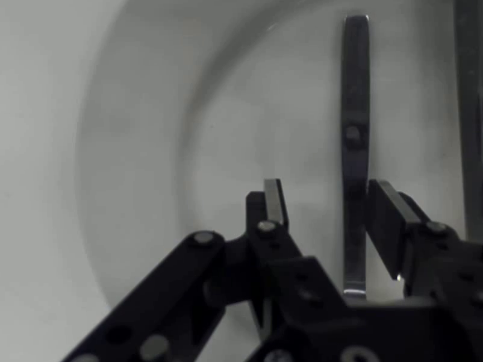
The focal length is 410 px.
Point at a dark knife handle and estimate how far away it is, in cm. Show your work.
Location: (356, 90)
Edge pixels: (355, 15), (355, 290)
Apparent size = 290 - 15 = 275 px
Actual size: about 11.9 cm
Distance = focal length * actual size / apparent size = 410 * 11.9 / 275 = 17.7 cm
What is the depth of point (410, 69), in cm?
17.2
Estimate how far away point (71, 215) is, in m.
0.205
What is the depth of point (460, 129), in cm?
16.6
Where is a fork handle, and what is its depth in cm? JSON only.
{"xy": [476, 78], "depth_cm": 15.8}
